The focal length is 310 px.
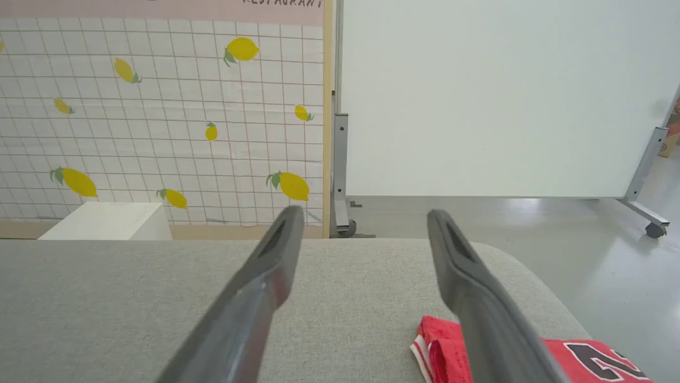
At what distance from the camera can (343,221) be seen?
38.50 inches

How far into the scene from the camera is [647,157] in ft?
3.480

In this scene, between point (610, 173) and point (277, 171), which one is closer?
point (277, 171)

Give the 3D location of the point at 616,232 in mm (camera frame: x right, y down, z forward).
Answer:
(1007, 151, 1081)

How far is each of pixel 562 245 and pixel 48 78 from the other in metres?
1.543

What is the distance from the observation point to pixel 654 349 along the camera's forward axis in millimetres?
664

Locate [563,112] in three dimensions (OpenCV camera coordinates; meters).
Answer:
(0.744, -0.261, 0.996)

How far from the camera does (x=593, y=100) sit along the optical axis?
977 mm

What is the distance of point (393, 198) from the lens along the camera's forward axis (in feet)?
3.739

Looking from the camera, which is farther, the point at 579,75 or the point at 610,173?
the point at 610,173

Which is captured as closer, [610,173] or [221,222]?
[221,222]

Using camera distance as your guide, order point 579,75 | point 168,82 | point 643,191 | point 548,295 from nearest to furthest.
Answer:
point 548,295
point 168,82
point 579,75
point 643,191

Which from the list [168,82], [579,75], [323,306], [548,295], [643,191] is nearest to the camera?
[323,306]

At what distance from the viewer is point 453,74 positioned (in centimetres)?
93.5

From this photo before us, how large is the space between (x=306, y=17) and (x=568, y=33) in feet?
2.564

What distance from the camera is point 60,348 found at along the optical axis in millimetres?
262

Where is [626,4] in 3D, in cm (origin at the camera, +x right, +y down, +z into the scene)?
(84.8, -55.3, 84.7)

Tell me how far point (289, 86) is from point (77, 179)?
653 mm

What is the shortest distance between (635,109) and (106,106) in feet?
5.244

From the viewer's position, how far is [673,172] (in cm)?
149.5

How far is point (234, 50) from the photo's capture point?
2.431 ft

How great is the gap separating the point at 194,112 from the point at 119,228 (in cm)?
34.9

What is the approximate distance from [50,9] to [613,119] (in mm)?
1621
